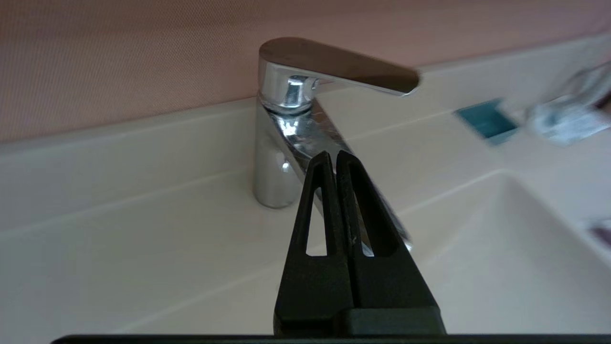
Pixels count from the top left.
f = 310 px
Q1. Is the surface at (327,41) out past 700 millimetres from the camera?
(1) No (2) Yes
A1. 1

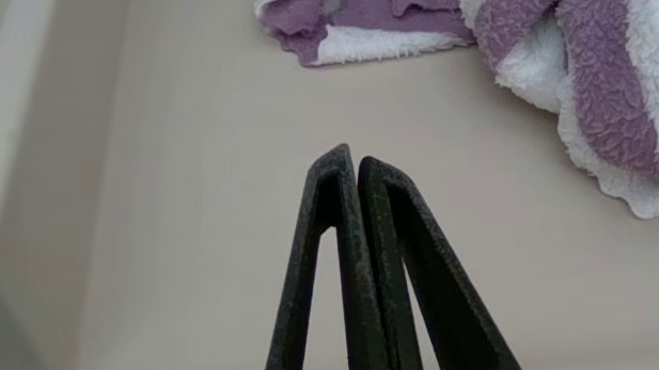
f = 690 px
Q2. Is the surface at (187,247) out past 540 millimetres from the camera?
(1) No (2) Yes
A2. 1

